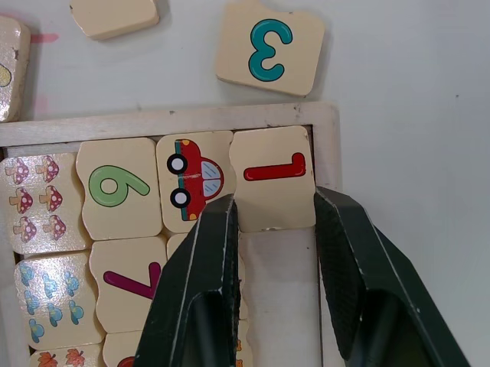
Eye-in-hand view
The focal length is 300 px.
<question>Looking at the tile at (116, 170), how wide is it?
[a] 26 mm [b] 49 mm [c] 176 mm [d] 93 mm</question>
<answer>[a]</answer>
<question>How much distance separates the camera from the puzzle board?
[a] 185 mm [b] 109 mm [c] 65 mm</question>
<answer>[b]</answer>
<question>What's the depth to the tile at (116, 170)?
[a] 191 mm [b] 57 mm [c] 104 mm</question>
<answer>[c]</answer>
